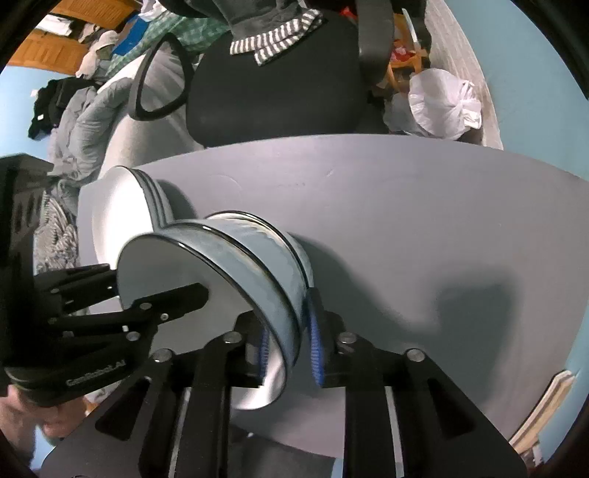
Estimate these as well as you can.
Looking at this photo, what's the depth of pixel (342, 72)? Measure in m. Roughly 0.341 metres
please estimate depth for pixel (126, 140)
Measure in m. Roughly 0.636 metres
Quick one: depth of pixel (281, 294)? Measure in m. Roughly 0.101 metres
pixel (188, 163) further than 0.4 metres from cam No
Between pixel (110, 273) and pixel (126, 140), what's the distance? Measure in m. Roughly 0.790 metres
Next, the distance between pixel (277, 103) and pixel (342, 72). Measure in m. Roughly 0.145 metres
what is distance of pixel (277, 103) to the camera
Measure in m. Roughly 0.397 metres
